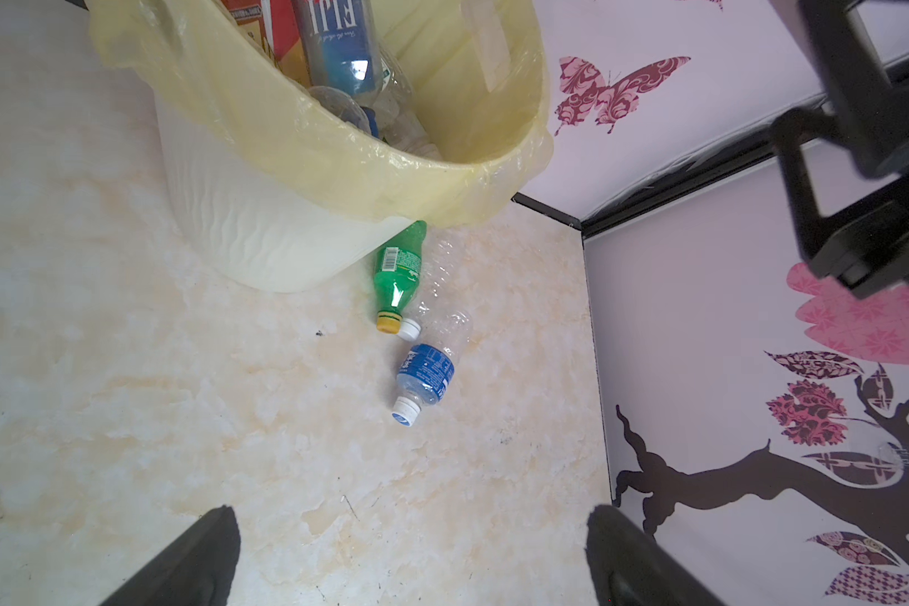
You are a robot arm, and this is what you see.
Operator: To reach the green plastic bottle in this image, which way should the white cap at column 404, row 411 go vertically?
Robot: Up.
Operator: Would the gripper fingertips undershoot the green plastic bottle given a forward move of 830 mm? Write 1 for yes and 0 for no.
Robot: 0
